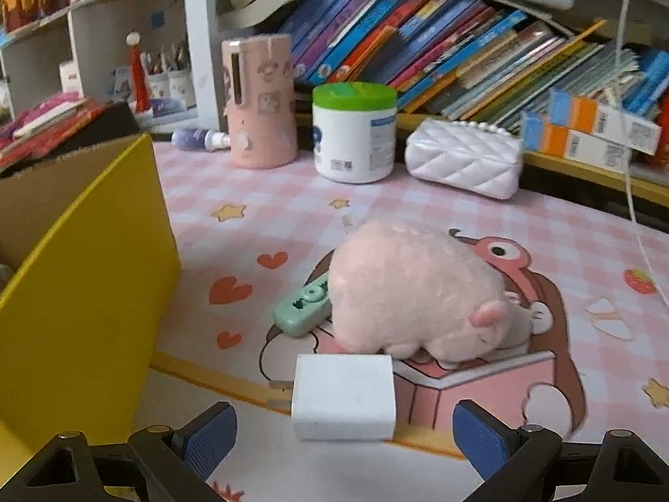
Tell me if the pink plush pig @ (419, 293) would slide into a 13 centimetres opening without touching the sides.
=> yes
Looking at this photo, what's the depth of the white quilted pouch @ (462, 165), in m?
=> 0.392 metres
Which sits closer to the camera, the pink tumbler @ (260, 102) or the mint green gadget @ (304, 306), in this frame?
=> the mint green gadget
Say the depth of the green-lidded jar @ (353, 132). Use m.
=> 0.392 metres
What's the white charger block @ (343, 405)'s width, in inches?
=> 2.0 inches
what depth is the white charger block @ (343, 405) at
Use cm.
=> 19.5 centimetres
